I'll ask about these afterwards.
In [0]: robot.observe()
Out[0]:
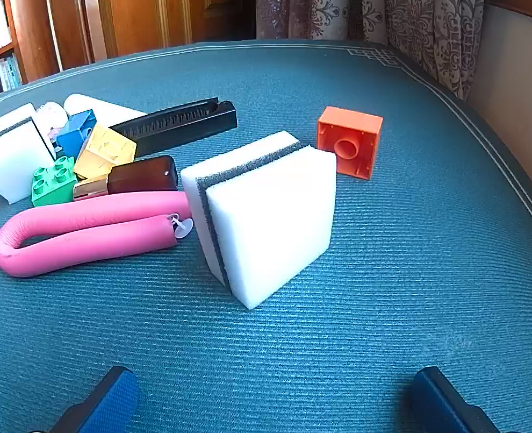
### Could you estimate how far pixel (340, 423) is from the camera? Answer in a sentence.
Its depth is about 8.8 cm.

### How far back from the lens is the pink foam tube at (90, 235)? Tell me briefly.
13.3 cm from the camera.

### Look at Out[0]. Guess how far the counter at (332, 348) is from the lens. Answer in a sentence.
Its depth is about 10.8 cm.

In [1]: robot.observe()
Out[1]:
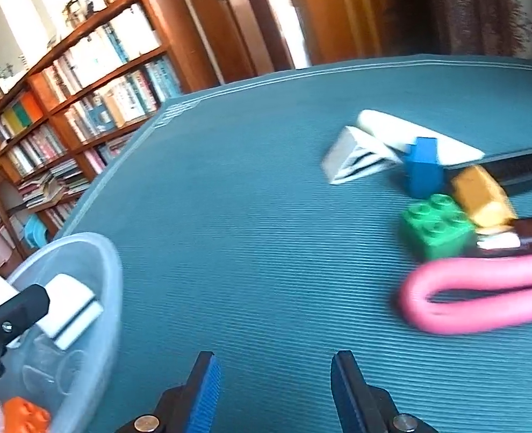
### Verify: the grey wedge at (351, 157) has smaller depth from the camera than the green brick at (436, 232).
No

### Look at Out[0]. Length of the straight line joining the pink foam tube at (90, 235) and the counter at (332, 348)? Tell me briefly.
Just about 11.3 cm.

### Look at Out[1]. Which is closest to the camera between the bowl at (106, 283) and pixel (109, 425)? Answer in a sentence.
Pixel (109, 425) is nearer the lens.

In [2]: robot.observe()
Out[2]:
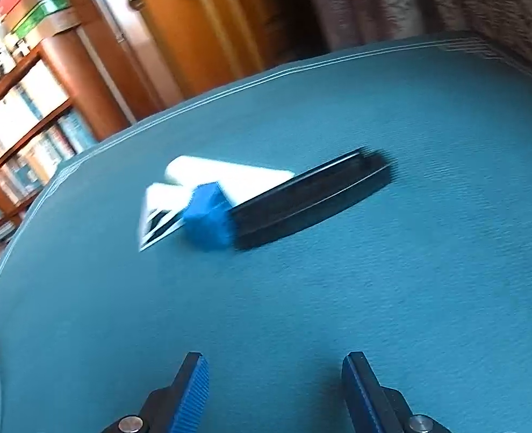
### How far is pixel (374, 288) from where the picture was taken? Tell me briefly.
Maybe 14.5 cm.

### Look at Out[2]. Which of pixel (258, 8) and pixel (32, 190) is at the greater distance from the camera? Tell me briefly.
Pixel (32, 190), I'd say.

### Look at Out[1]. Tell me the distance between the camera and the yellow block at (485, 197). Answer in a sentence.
That's 15.0 cm.

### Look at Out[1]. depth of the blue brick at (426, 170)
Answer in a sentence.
I'd say 18.7 cm.

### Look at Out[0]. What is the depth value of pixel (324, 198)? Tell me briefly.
11.6 cm, roughly.

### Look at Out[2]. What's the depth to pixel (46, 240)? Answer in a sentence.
It's about 34.7 cm away.

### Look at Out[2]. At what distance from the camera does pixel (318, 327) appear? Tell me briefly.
14.2 cm or so.

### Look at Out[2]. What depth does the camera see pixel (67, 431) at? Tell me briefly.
Roughly 14.4 cm.

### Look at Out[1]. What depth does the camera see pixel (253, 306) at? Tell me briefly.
Somewhere near 18.5 cm.

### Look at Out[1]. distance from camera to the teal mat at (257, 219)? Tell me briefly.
24.2 cm from the camera.

